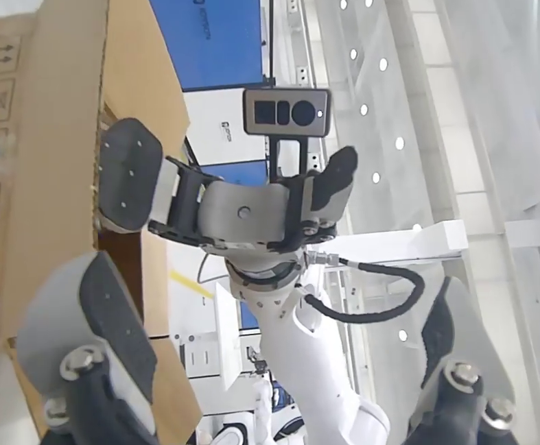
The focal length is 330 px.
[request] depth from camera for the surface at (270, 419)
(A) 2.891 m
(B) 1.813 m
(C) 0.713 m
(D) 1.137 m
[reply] (B)
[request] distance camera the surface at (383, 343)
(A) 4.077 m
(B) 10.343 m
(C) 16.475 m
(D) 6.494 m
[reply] (D)
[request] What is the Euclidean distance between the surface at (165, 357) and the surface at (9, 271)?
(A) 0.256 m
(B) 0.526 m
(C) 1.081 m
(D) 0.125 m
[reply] (A)
